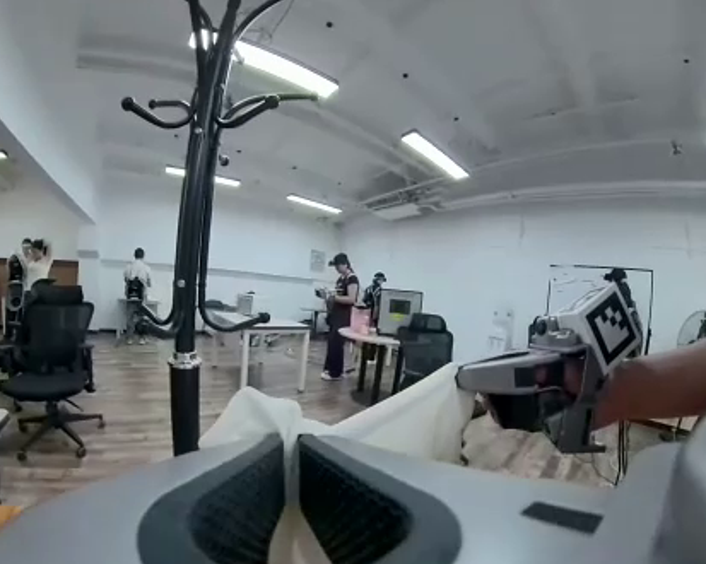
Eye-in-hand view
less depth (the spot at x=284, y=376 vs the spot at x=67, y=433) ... the spot at x=67, y=433
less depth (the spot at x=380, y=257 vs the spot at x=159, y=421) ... the spot at x=159, y=421
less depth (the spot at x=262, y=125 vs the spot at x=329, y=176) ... the spot at x=262, y=125
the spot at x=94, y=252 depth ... 3.15 metres
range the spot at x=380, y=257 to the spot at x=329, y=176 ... 2.02 metres
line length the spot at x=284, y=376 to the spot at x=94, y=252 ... 4.14 metres
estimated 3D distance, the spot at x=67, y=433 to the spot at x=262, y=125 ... 4.09 metres
